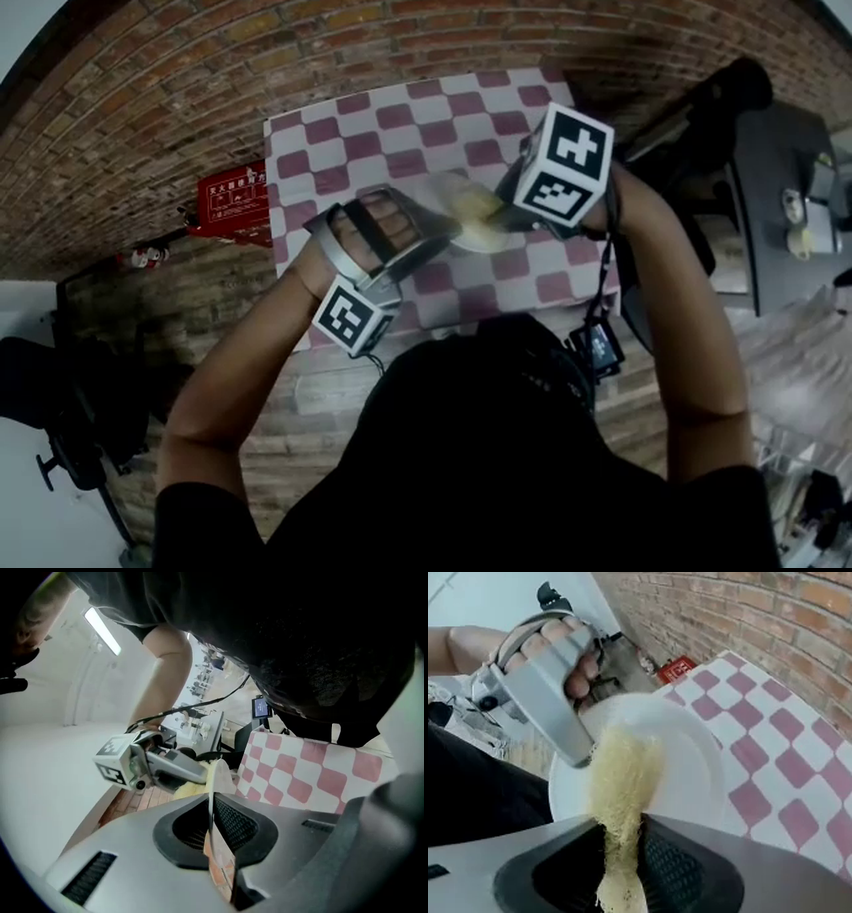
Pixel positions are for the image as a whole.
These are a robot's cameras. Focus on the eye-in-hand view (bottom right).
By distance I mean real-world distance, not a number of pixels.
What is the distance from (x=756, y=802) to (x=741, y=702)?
0.268 metres

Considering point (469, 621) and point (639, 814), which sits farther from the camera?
point (469, 621)

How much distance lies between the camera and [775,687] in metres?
0.461

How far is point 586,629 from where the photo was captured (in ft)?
0.393

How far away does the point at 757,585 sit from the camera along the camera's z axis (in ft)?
1.048

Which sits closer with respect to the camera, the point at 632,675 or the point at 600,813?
the point at 600,813

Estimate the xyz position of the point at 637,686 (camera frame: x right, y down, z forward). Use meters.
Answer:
(-0.027, -0.582, 1.873)

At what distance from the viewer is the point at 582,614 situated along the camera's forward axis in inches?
86.66

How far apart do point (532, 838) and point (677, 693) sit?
1.902 feet

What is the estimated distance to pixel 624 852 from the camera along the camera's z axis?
105mm

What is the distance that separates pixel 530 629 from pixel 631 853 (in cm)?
18.2

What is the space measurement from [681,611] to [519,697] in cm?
88.7

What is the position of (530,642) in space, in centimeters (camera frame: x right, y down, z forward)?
(-8.5, -7.7, 11.8)

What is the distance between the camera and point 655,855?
9.3 centimetres

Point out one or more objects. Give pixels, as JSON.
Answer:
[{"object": "white plate", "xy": [690, 761]}]

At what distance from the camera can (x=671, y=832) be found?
0.087 m

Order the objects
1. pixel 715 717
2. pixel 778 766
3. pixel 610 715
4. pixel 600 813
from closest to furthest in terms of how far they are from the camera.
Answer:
pixel 600 813 < pixel 610 715 < pixel 778 766 < pixel 715 717

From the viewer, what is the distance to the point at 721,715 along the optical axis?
48.9cm
